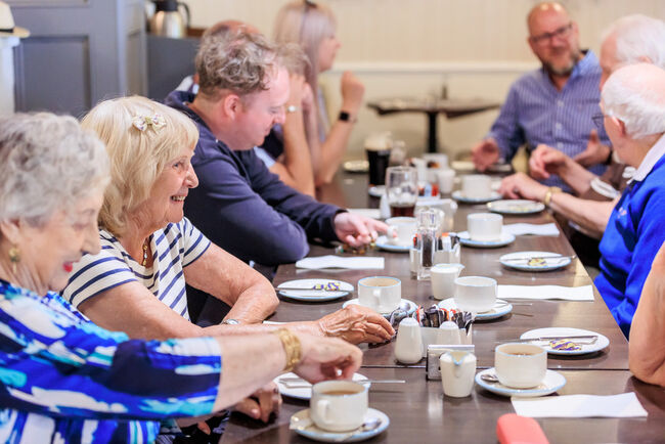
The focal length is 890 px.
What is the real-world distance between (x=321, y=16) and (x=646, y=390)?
302 cm

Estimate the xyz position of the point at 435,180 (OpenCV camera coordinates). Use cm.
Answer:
(46, -19, 399)

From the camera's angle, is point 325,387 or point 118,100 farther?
point 118,100

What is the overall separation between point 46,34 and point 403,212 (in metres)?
1.95

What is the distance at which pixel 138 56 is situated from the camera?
462cm

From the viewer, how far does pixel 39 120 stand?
4.24 feet

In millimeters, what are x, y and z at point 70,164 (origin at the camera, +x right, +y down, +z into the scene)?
(-375, -83, 1271)

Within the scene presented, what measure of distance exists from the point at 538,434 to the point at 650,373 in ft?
1.24

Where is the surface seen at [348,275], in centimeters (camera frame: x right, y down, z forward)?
(4, 14, 240)

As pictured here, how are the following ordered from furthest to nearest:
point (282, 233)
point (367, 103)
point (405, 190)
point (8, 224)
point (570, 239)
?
point (367, 103), point (570, 239), point (405, 190), point (282, 233), point (8, 224)

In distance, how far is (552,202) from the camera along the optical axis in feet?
11.0

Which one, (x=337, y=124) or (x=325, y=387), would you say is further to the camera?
(x=337, y=124)

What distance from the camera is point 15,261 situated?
1260mm

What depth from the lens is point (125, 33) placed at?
415cm

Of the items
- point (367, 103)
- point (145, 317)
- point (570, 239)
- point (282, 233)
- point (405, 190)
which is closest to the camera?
point (145, 317)

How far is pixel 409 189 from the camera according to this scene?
3.09 metres

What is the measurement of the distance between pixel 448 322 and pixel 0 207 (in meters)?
0.85

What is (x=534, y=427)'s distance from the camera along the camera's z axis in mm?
1324

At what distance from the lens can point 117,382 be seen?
1223 millimetres

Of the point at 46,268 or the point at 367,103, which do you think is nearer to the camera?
the point at 46,268

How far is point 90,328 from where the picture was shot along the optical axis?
1290 millimetres

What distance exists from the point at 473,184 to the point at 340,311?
1.76m

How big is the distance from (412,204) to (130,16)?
2.04 metres
